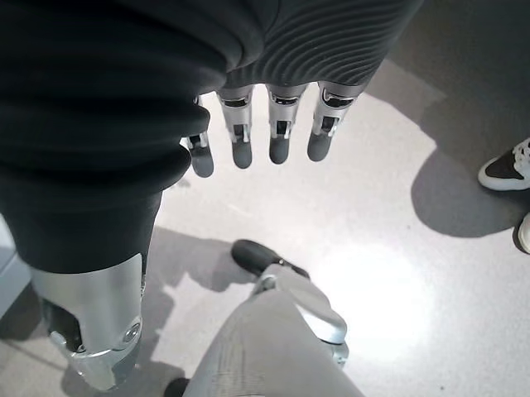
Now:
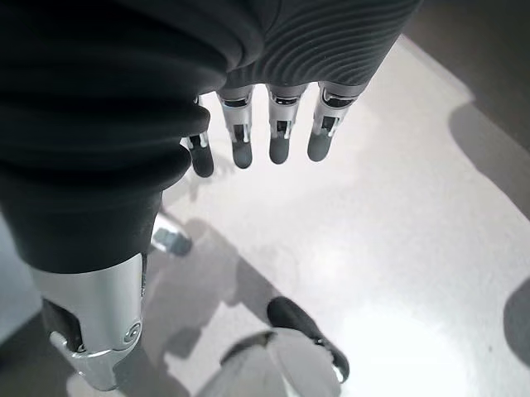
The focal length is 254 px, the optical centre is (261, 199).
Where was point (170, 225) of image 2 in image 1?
hidden
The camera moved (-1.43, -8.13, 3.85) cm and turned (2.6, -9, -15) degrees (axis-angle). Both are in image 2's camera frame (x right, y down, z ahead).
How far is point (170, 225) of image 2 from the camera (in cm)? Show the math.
Match in image 1: hidden, so can't triangulate
Estimated depth: about 63.5 cm
